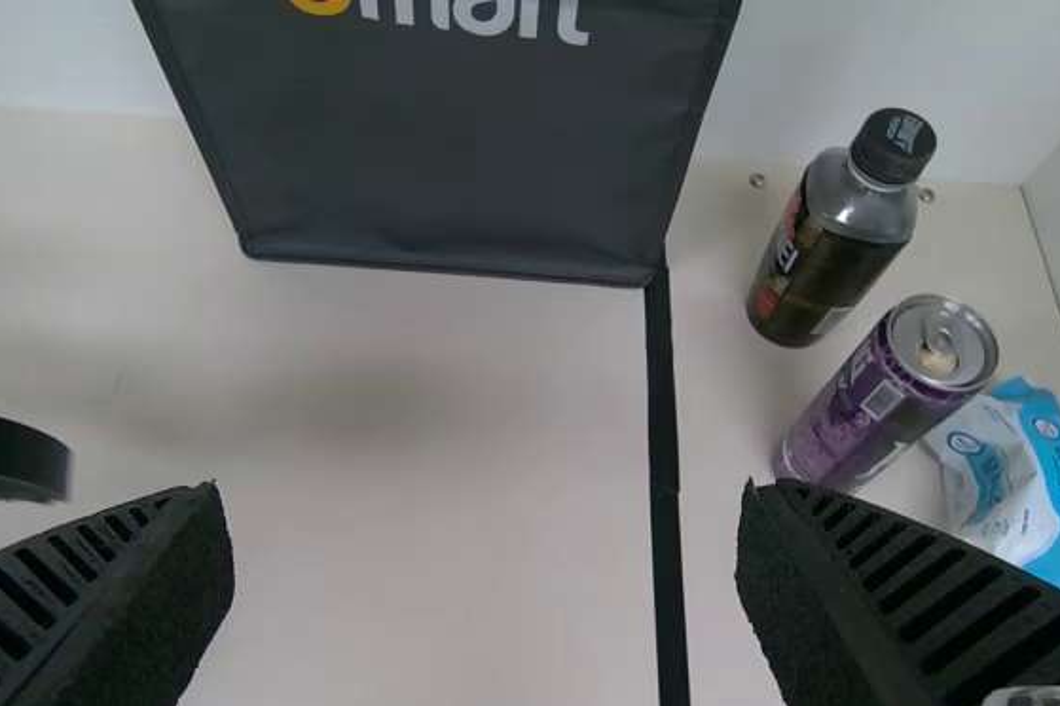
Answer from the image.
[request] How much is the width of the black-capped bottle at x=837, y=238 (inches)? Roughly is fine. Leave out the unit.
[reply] 3
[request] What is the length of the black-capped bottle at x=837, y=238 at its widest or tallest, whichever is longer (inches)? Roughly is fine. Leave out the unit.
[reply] 7
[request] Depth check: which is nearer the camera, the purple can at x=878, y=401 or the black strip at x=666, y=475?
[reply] purple can
